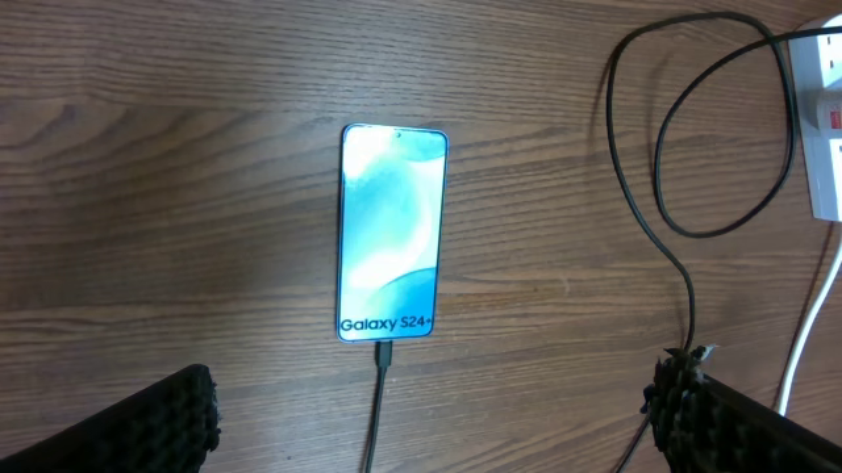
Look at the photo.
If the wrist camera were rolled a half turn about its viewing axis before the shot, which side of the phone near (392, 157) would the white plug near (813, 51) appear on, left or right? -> left
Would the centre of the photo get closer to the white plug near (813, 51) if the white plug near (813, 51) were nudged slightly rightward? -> no
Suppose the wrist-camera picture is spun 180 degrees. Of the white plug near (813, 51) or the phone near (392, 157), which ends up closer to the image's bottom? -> the white plug
